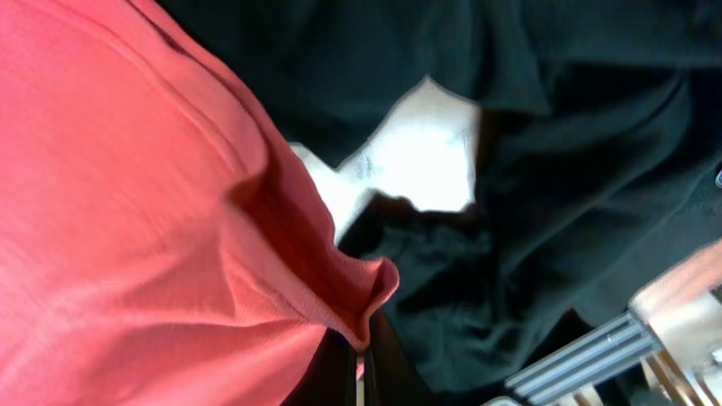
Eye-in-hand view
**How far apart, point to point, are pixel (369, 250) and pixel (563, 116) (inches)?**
4.4 inches.

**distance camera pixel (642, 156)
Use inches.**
5.3 inches.

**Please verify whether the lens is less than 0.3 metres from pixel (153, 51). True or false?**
True.

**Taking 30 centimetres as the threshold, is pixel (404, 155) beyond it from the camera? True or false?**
False.

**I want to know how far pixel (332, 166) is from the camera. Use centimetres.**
17.7 centimetres.

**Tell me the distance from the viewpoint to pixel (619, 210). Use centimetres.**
15.1 centimetres.

